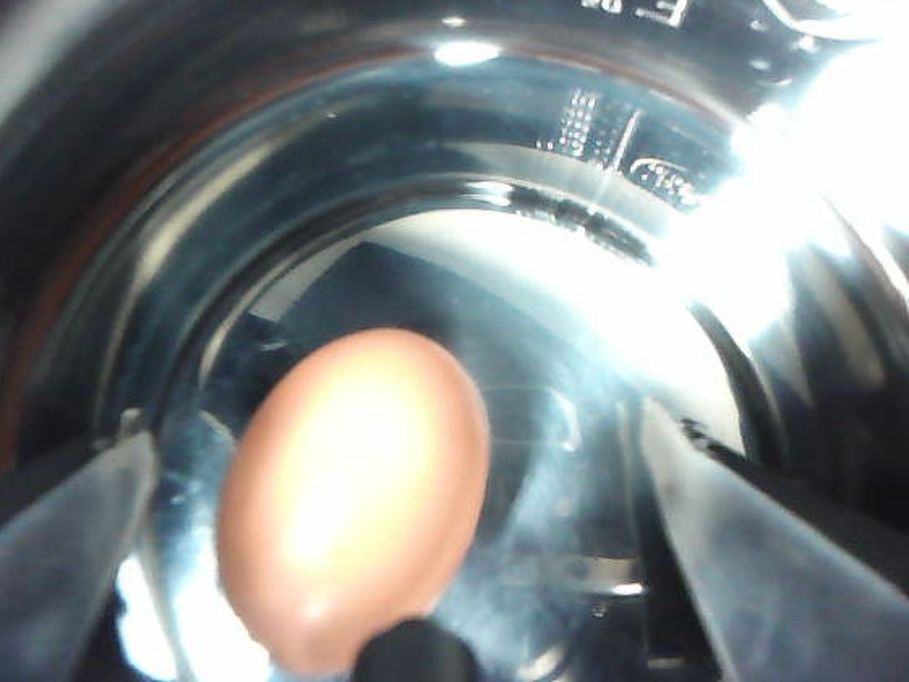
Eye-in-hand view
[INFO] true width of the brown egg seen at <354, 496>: 4.1 centimetres.
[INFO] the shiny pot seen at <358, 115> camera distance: 14.2 centimetres.
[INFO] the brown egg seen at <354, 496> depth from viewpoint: 10.7 centimetres.
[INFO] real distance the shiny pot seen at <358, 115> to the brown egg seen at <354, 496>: 7.3 centimetres.
